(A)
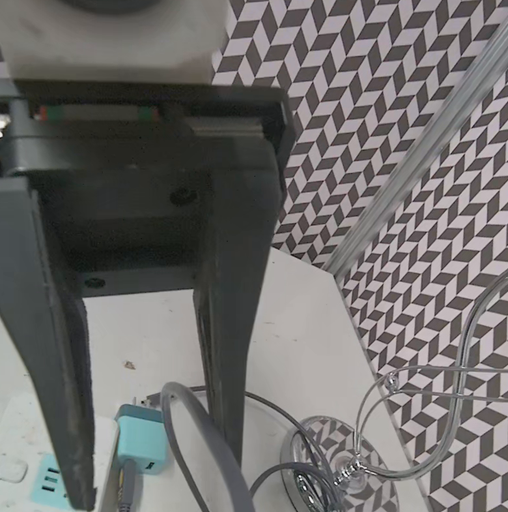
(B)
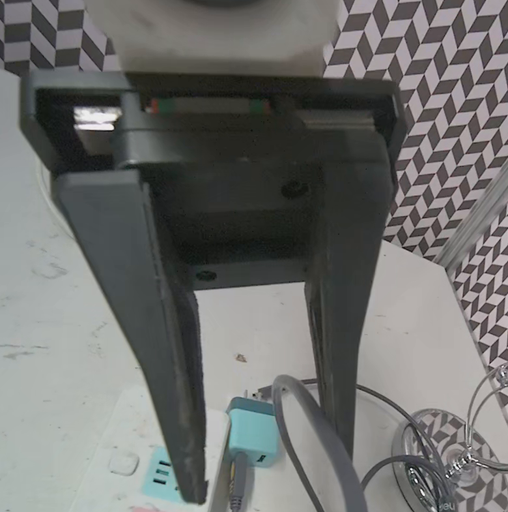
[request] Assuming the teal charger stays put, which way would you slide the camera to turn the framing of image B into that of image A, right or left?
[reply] Right
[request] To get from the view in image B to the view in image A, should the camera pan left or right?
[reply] Right
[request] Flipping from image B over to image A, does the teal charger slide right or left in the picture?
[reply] Left
